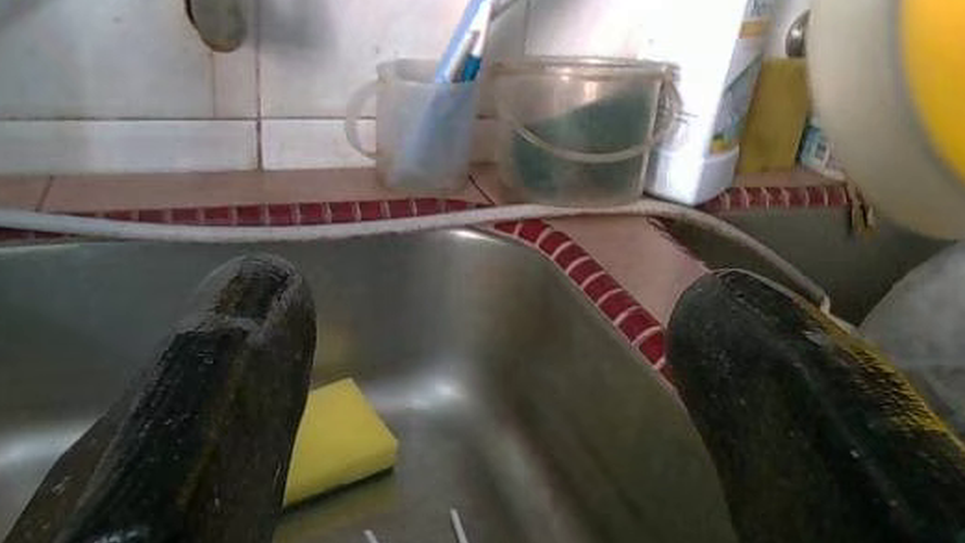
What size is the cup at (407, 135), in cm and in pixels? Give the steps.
Actual size ≈ 9.4 cm
Edge pixels: (401, 189), (417, 60)
Size in pixels = √((417 − 401)² + (189 − 60)²) = 130 px
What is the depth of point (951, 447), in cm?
6.3
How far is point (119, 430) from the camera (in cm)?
6.4
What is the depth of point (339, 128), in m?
0.537
